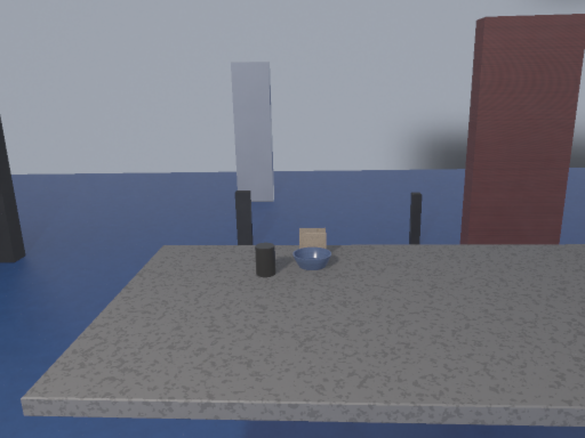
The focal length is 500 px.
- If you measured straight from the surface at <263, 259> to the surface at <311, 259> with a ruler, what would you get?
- About 13.6 cm
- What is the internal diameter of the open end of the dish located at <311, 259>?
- About 7.9 cm
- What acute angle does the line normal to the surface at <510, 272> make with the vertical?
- About 0 deg
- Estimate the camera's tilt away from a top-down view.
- About 74 deg
